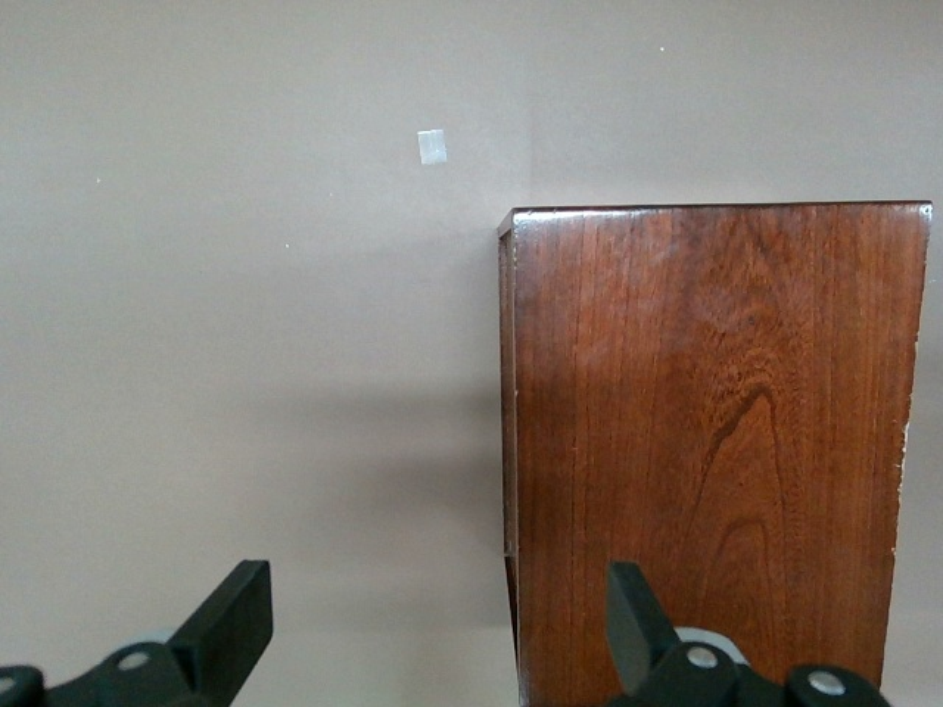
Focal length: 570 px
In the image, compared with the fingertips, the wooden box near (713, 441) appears higher.
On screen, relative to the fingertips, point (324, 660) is lower.
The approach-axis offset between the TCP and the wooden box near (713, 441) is 20.4 cm.
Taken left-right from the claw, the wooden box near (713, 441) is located 16.4 cm to the right.
